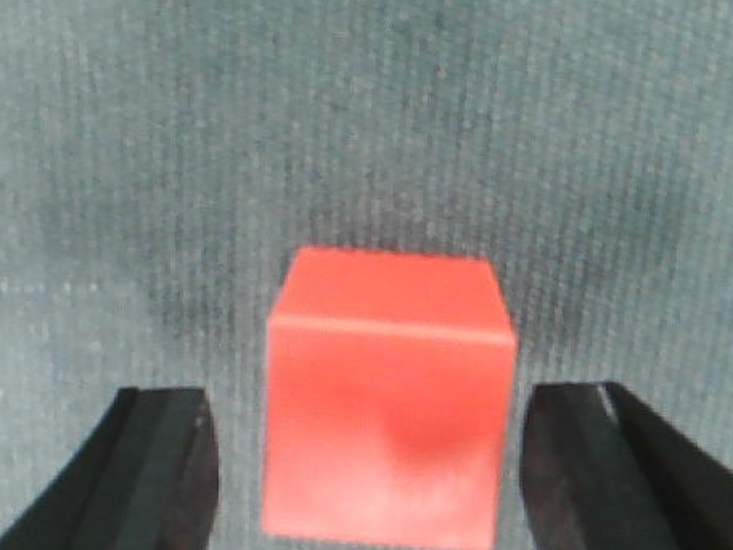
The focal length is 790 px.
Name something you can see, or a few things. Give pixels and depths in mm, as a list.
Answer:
- block [389, 418]: 107 mm

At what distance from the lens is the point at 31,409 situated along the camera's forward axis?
14.8cm

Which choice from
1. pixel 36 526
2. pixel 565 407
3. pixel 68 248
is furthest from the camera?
pixel 68 248

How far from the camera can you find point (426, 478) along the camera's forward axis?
0.109 m

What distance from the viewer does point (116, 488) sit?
0.093m

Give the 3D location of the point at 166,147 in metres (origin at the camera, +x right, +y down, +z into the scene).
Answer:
(-0.033, -0.021, 0.131)

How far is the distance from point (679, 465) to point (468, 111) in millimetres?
62

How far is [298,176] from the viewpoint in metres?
0.131

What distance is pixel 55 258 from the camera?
138 mm

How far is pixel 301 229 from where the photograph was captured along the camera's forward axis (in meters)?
0.134

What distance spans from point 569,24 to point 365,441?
2.76 inches

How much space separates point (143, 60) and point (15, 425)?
2.88 inches

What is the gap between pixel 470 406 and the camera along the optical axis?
106 millimetres

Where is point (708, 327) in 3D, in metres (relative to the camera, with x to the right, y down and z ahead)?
(0.058, 0.009, 0.137)

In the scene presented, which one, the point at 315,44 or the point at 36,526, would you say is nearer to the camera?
the point at 36,526

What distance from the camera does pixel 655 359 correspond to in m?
0.139

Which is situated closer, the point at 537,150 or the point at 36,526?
the point at 36,526
